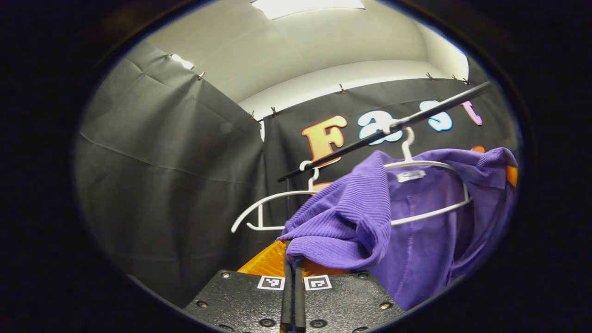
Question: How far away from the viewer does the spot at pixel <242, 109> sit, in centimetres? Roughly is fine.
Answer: 92

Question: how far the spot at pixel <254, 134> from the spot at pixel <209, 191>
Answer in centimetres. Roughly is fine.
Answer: 61

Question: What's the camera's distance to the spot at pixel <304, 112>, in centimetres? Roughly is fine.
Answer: 96

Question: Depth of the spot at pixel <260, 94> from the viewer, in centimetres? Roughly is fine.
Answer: 188

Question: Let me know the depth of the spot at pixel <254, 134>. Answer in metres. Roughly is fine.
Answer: 1.00

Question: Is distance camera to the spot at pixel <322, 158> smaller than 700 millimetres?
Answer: yes

